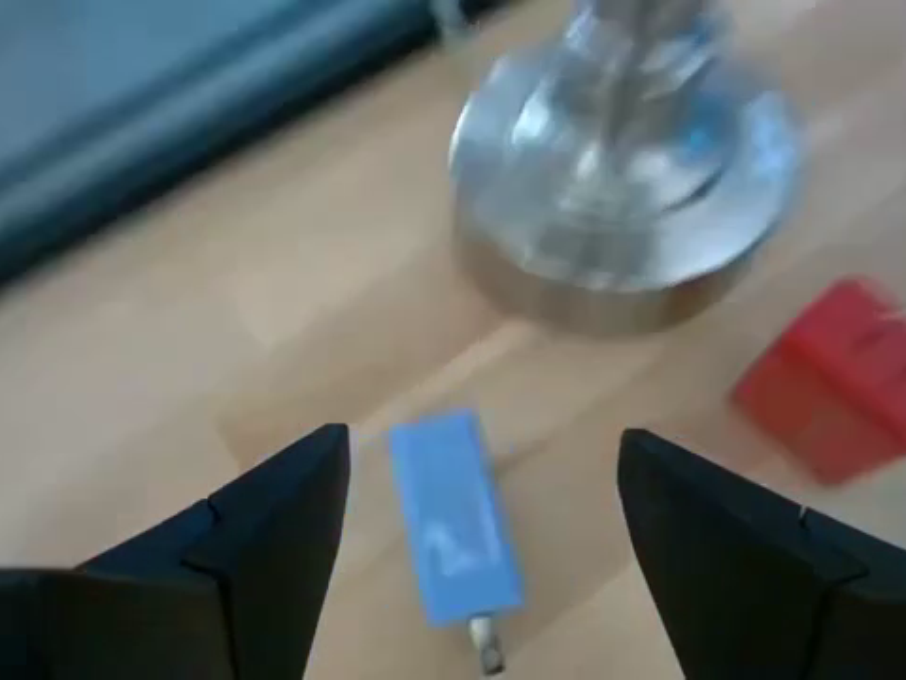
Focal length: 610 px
**Question:** Would denying that the red block at (861, 390) is to the right of the blue plug block at (463, 558) be a mistake?
**Answer:** Yes

**Question:** From the camera's view, to catch the red block at (861, 390) before it topples sideways into the blue plug block at (463, 558), put the support on its left or right side?
**Answer:** Left

